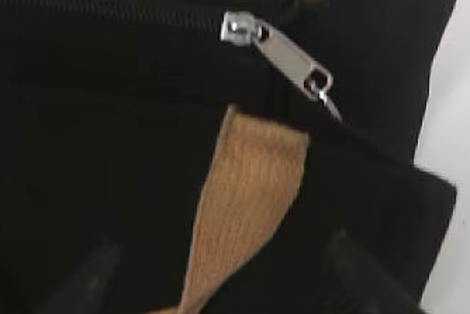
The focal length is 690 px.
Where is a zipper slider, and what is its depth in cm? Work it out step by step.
Position in the image: (242, 30)
Edges: (224, 17), (330, 90)
Apparent size = sqrt((330 - 224)**2 + (90 - 17)**2) = 129 px
Physical size ~ 3.5 cm
Distance = focal length * physical size / apparent size = 690 * 3.5 / 129 = 18.7 cm
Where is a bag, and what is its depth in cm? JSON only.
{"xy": [76, 159], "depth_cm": 20.1}
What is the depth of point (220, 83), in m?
0.185
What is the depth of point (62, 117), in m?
0.193
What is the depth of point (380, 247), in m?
0.197
